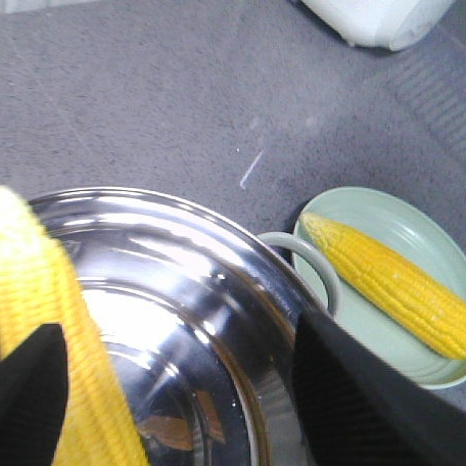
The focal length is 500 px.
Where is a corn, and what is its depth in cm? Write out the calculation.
Position in the image: (443, 321)
Opposite edges: (375, 304), (407, 261)
Apparent span = √((407 - 375)² + (304 - 261)²) = 54 px
Actual span ≈ 4.8 cm
Depth = focal length × actual span / apparent span = 500 × 4.8 / 54 = 44.4 cm
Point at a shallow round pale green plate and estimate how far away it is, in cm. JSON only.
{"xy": [384, 217], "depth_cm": 51.3}
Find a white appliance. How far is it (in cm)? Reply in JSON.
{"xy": [392, 25], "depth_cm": 64.2}
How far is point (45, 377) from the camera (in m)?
0.10
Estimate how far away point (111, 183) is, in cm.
45.4
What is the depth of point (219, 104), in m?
0.56
